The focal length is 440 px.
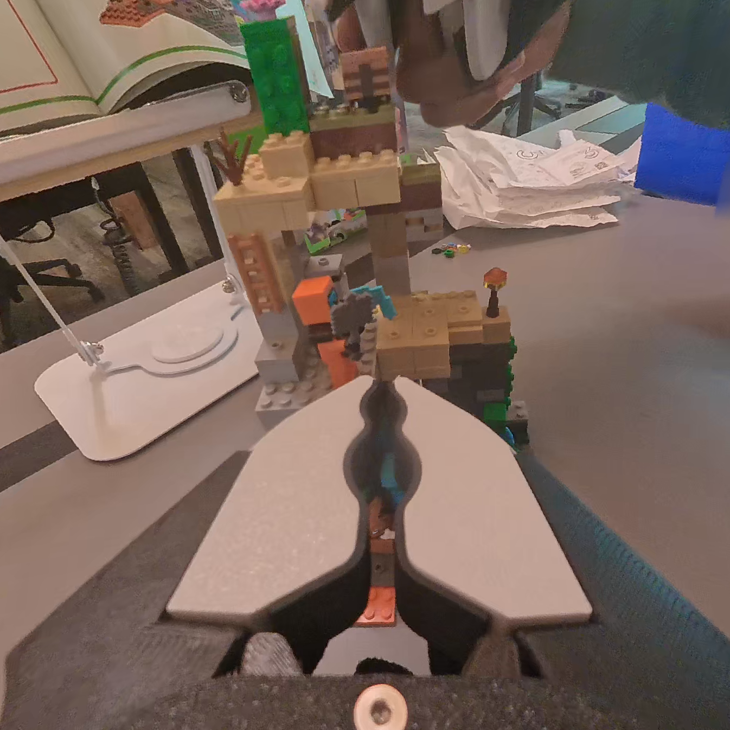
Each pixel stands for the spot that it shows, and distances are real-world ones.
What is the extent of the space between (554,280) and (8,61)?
1.308 ft

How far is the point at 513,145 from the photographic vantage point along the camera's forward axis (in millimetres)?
598

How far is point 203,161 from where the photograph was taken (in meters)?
0.359

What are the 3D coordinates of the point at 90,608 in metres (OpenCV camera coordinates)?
(-0.039, 0.036, 0.061)

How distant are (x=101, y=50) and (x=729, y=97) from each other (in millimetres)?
350

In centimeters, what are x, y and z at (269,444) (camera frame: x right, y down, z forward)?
(-2.0, 1.9, 9.6)

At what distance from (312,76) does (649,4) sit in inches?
8.41

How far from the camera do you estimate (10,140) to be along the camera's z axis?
0.256 metres

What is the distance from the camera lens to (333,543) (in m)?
0.071

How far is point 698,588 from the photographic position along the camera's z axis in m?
0.182

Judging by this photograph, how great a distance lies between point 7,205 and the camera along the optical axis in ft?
4.642

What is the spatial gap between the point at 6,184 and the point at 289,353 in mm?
208

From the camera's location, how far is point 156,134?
30.3 cm

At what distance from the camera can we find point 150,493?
10.91 inches

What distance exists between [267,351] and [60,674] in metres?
0.142

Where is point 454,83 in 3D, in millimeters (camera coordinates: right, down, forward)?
(47, -139, 237)

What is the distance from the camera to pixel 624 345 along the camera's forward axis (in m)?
0.322
